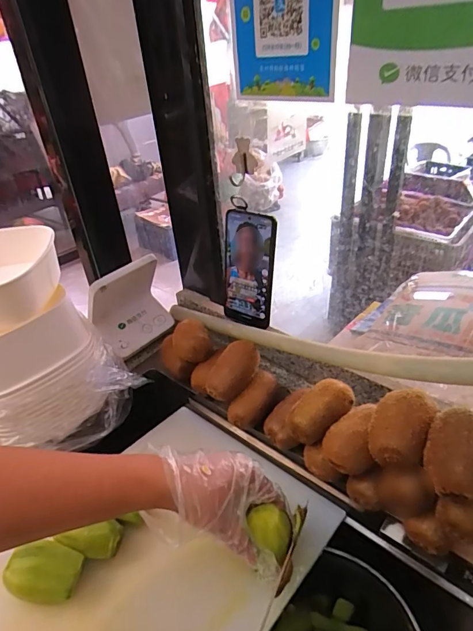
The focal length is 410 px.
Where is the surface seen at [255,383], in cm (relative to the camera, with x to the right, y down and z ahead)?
(2.3, 8.4, 50.8)

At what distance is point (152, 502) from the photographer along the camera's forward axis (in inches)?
13.67

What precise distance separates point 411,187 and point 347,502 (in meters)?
1.526

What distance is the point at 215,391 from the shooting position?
1.642 ft

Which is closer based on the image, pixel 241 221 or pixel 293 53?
pixel 293 53

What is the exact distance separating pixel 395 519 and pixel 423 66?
15.93 inches

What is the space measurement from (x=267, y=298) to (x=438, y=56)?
31.9cm

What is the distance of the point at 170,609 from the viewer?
0.382 meters

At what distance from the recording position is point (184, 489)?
0.350 metres

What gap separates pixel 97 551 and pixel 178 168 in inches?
19.43

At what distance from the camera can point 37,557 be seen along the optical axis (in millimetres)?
393

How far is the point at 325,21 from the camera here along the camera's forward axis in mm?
369

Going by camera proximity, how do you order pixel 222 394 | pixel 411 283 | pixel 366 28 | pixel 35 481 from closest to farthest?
pixel 35 481 < pixel 366 28 < pixel 222 394 < pixel 411 283

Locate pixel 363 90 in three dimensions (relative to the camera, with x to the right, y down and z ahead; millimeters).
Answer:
(117, -206, 377)

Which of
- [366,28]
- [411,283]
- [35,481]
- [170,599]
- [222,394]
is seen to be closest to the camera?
[35,481]

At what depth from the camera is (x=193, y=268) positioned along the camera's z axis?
0.702m

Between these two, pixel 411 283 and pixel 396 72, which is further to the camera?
pixel 411 283

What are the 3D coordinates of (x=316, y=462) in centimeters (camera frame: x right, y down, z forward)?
(8.3, 15.2, 42.7)

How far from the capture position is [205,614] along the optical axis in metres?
0.379

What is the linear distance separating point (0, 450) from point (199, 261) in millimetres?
433

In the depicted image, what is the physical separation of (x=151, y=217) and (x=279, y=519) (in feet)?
7.684

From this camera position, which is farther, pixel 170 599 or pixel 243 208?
pixel 243 208

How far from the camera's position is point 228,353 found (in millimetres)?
518
